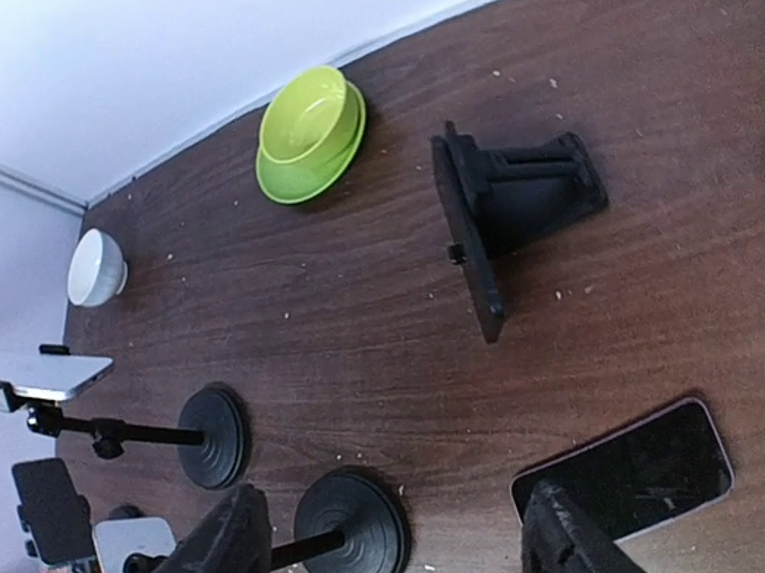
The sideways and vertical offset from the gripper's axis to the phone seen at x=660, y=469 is 17.4cm to the right and 15.1cm down.
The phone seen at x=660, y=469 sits 26.2cm from the camera.
